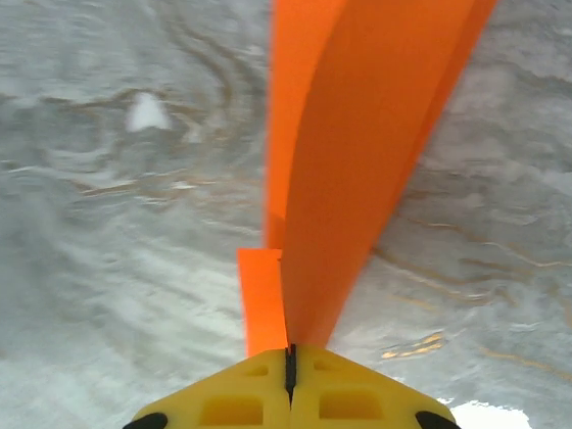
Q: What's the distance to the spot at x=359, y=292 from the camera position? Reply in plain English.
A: Measured from the camera, the spot at x=359, y=292 is 15.1 cm away.
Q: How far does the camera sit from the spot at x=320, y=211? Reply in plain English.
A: The z-distance from the camera to the spot at x=320, y=211 is 15.0 cm.
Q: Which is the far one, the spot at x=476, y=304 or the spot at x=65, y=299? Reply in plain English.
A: Measured from the camera, the farther of the spot at x=476, y=304 and the spot at x=65, y=299 is the spot at x=65, y=299.
